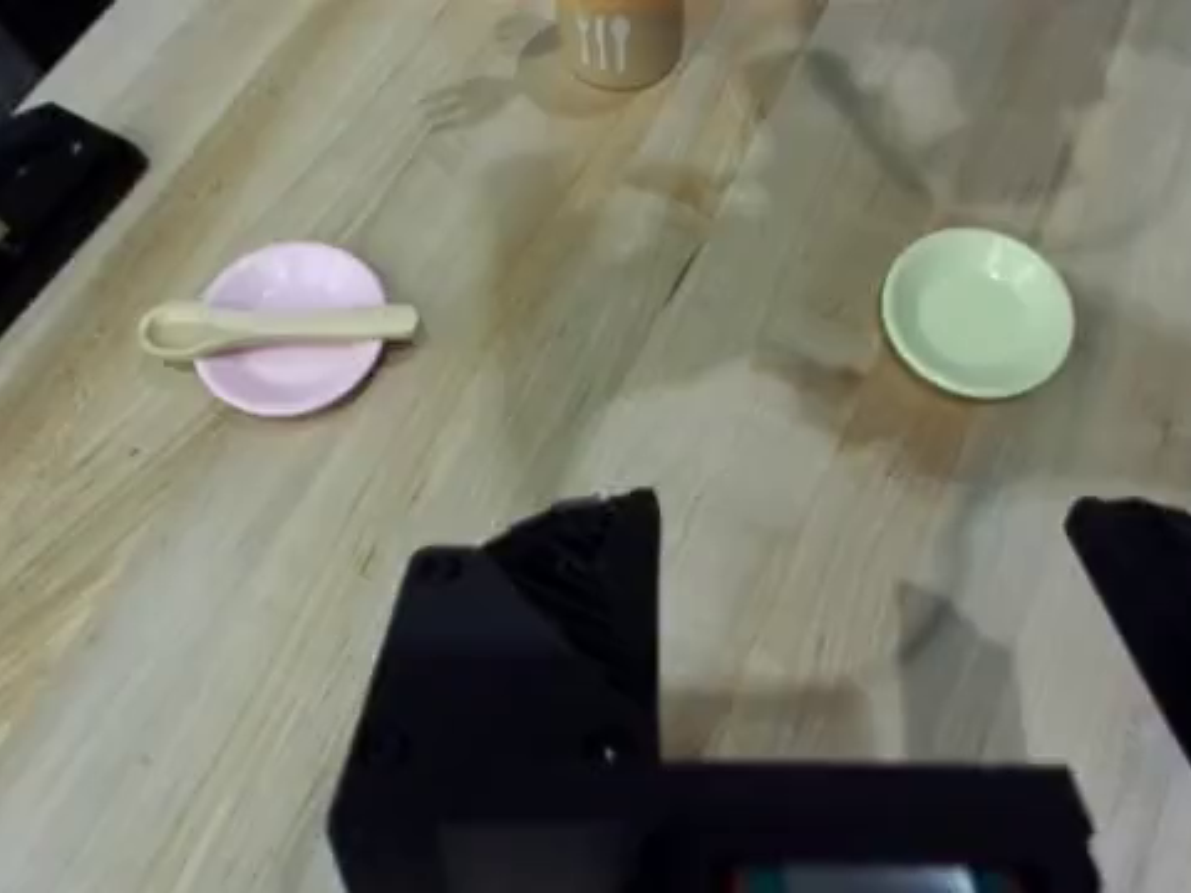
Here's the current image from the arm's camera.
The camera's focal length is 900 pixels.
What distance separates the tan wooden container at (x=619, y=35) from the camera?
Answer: approximately 39.7 centimeters
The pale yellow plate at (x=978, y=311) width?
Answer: approximately 8.1 centimeters
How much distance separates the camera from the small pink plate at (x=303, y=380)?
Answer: approximately 36.7 centimeters
